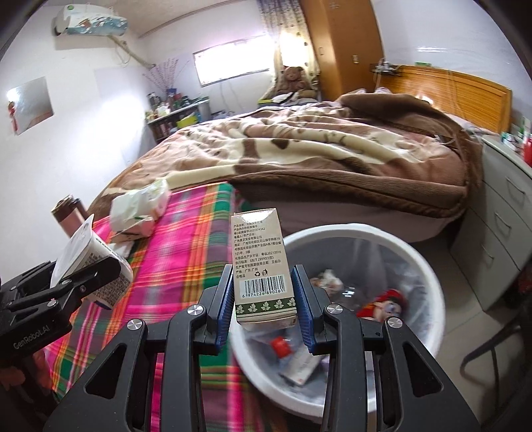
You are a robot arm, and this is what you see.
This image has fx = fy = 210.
Find the white trash bin. Give the pixel, then the depth in inches. It may not be in the frame, in which case answer 'skip'. Answer: (429, 276), 6.8 inches
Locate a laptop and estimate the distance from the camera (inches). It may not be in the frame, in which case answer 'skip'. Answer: skip
Verify: width of the small carton at (261, 266) > 2 inches? (Y/N)
It may not be in the frame, in which case answer 'skip'. Answer: N.
Give the pixel coordinates of a bed. It may not be in the frame, in which case answer 'skip'. Answer: (316, 160)
